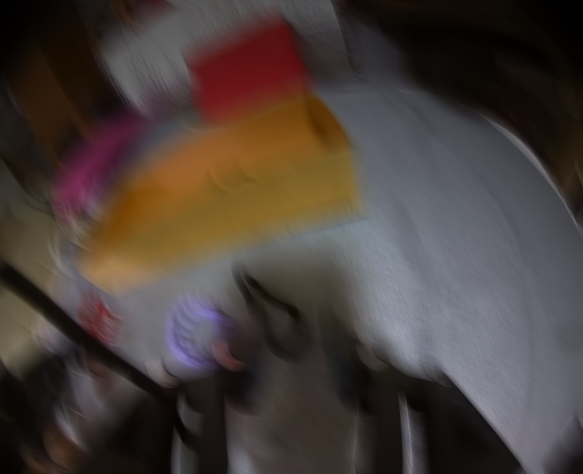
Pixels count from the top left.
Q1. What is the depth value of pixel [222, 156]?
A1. 31.3 centimeters

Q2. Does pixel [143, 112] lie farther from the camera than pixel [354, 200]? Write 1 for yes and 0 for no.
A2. 1

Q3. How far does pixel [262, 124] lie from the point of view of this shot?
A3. 28.2 centimeters

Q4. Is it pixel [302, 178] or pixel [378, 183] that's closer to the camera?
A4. Pixel [302, 178]

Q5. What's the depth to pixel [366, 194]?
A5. 18.9 centimeters

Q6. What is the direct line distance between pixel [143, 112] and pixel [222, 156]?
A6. 53.1 centimeters

